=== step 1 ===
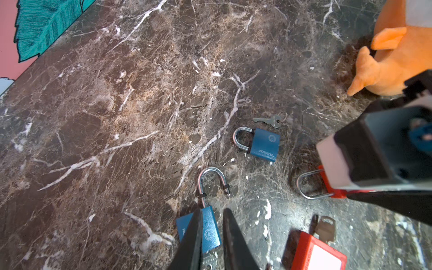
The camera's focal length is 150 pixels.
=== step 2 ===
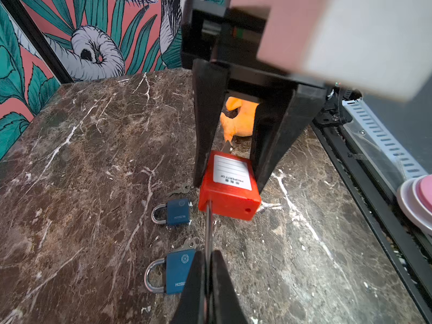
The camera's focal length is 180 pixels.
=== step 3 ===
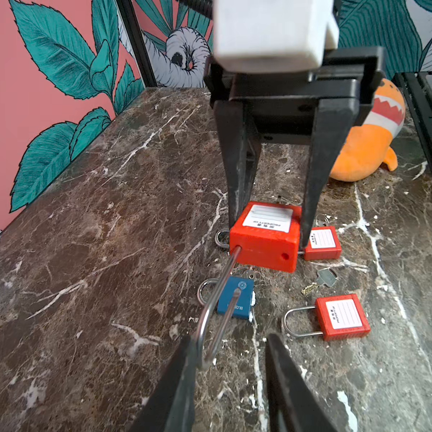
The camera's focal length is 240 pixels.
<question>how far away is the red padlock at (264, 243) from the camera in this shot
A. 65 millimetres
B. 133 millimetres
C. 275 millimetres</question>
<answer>B.</answer>
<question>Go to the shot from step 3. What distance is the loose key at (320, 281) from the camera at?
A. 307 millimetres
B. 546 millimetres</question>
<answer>A.</answer>
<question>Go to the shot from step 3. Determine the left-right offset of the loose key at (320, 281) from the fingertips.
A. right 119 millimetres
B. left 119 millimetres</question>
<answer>A.</answer>
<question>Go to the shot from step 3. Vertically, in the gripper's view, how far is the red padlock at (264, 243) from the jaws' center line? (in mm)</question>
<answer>up 12 millimetres</answer>
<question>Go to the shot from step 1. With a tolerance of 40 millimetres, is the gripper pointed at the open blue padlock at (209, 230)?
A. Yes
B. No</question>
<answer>B.</answer>
